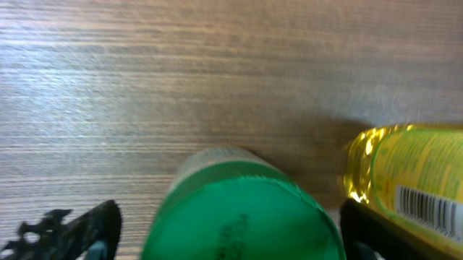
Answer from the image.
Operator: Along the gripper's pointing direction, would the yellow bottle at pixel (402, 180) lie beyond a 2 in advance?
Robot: No.
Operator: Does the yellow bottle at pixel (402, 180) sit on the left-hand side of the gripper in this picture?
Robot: No.
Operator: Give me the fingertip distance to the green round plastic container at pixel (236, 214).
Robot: 0.026 m.
